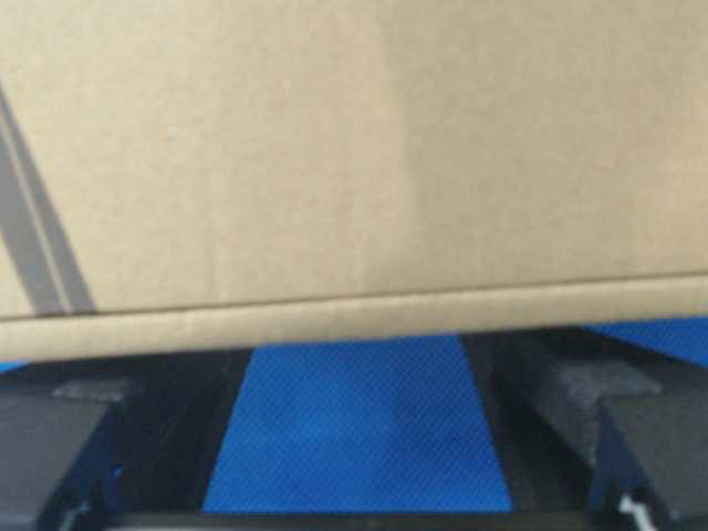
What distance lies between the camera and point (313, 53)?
66 millimetres

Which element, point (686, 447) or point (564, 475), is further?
point (564, 475)

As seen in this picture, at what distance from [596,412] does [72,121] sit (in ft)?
0.215

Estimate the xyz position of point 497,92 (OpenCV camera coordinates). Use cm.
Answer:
(1.4, -1.7, 6.8)

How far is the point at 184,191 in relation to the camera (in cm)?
7.2

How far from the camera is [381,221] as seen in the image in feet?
0.240

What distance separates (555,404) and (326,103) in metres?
0.053

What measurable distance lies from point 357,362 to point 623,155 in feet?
0.343

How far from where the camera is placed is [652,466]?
0.237ft

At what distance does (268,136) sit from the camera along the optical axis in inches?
2.73

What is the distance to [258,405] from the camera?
6.60 inches

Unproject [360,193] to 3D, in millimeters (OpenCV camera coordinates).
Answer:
(1, -8, 72)

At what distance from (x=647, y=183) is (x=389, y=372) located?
0.103 meters

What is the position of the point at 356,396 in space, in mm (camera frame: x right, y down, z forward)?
(2, 28, 168)

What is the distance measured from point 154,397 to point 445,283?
0.045 meters

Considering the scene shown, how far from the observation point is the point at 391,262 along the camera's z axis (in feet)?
0.246

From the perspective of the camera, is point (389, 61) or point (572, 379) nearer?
point (389, 61)

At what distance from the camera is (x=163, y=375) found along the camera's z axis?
3.94 inches

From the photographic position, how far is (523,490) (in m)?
0.116

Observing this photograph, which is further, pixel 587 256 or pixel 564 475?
pixel 564 475

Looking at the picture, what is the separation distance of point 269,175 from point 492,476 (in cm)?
12.3
